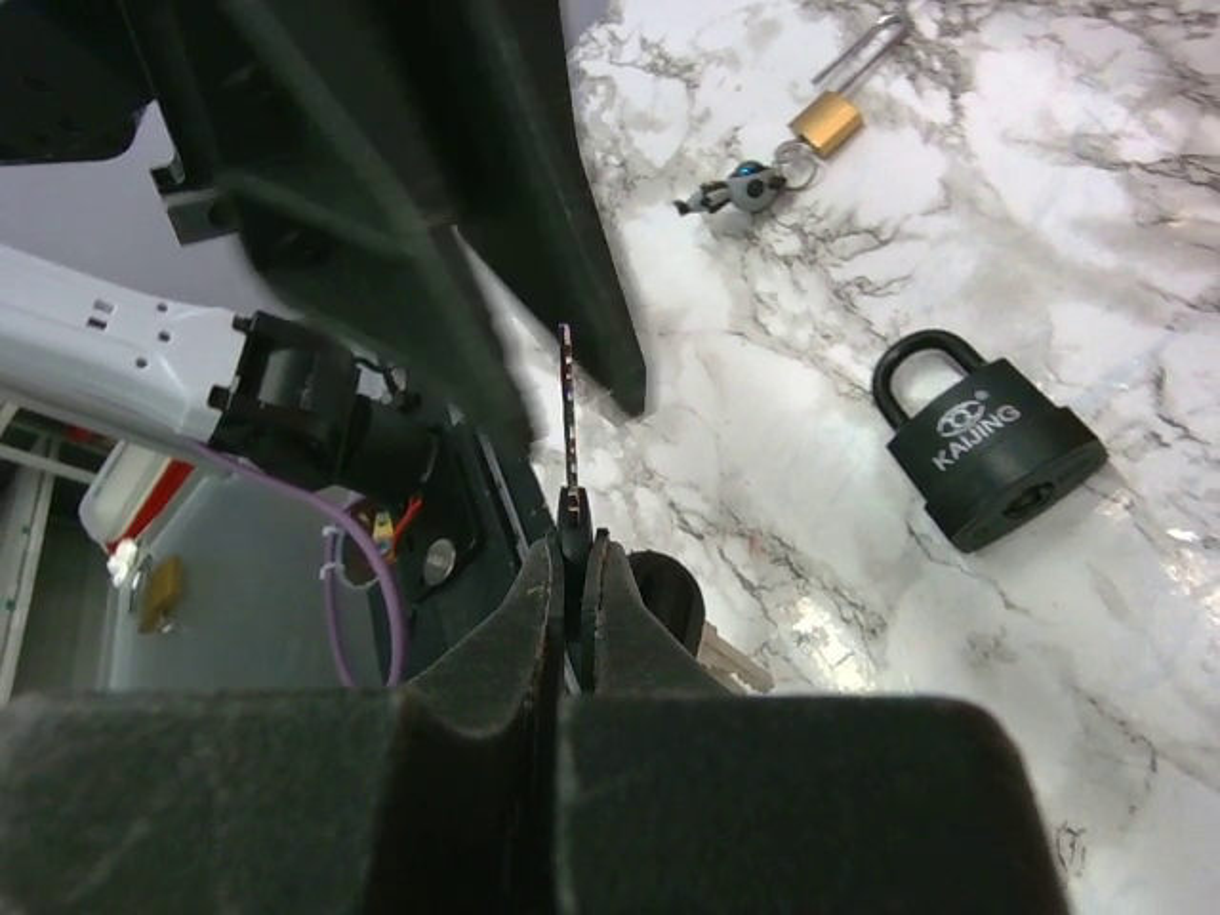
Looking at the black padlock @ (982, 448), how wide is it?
2.0 in.

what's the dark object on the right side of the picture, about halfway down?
it's a black padlock with kaijing printed on it.

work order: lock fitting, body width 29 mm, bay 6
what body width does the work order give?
the work order gives a body width of 29 mm.

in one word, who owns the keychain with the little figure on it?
unknown

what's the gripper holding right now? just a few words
a thin key, seen edge-on

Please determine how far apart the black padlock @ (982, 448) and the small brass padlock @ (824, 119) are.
8.4 in.

